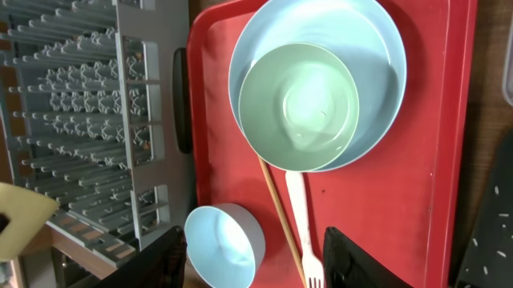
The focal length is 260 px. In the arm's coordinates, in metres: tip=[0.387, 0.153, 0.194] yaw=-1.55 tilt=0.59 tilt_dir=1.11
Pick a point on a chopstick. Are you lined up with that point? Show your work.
Chopstick: pixel (289, 236)
Spot straight below the gripper: (352, 153)
Error right in the image ~ -0.069 m
Error up in the image ~ -0.115 m
Image right, in the arm's axes = (cos(yaw), sin(yaw)) = (cos(-1.55), sin(-1.55)) = (0.021, -1.000)
Image up, in the arm's axes = (-sin(yaw), cos(yaw)) = (1.000, 0.021)
Move = error right * image right + error up * image up = -0.069 * (0.021, -1.000) + (-0.115) * (1.000, 0.021) = (-0.116, 0.067) m
New position = tip + move = (0.387, 0.153) + (-0.116, 0.067) = (0.271, 0.220) m
Distance to move = sqrt((-0.116)**2 + 0.067**2) = 0.134 m
Lined up (within 0.02 m)? 0.134 >= 0.02, so no
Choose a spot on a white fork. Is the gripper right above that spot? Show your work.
White fork: pixel (313, 265)
Spot straight below the gripper: (352, 153)
Error right in the image ~ -0.039 m
Error up in the image ~ -0.142 m
Image right, in the arm's axes = (cos(yaw), sin(yaw)) = (cos(-1.55), sin(-1.55)) = (0.021, -1.000)
Image up, in the arm's axes = (-sin(yaw), cos(yaw)) = (1.000, 0.021)
Move = error right * image right + error up * image up = -0.039 * (0.021, -1.000) + (-0.142) * (1.000, 0.021) = (-0.143, 0.036) m
New position = tip + move = (0.387, 0.153) + (-0.143, 0.036) = (0.244, 0.189) m
Distance to move = sqrt((-0.143)**2 + 0.036**2) = 0.147 m
Lined up (within 0.02 m)? 0.147 >= 0.02, so no
